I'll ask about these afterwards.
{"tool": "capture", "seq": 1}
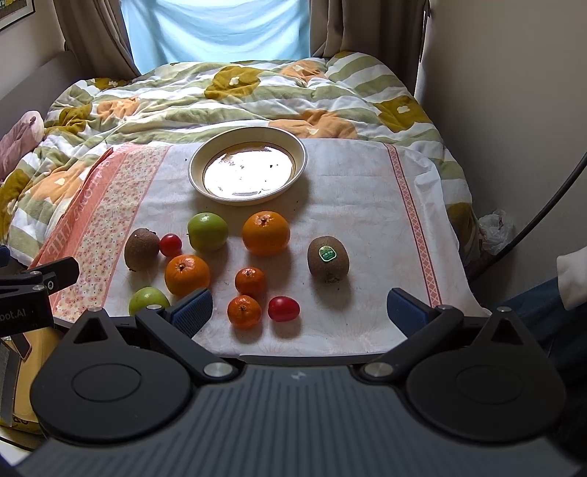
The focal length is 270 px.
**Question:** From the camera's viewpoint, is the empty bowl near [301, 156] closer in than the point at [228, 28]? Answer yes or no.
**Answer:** yes

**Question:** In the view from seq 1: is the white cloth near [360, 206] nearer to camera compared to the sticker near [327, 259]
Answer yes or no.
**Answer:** no

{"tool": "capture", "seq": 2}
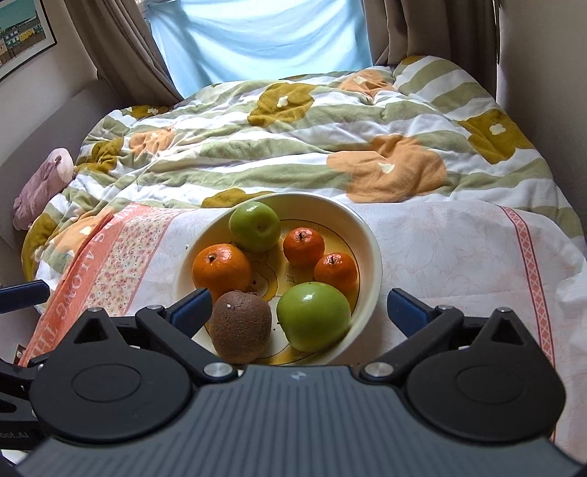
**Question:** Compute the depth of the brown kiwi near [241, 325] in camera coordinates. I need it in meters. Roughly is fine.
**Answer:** 0.20 m

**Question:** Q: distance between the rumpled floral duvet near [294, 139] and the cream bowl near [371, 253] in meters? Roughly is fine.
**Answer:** 0.60 m

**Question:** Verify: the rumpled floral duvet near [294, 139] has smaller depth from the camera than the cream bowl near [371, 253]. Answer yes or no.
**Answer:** no

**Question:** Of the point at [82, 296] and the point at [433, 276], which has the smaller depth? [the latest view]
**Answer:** the point at [433, 276]

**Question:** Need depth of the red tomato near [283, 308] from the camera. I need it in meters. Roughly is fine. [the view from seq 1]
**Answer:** 0.30 m

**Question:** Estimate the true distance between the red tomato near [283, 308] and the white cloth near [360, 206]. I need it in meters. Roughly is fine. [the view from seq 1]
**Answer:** 0.21 m

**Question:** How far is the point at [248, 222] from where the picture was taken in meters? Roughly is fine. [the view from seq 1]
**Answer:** 0.35 m

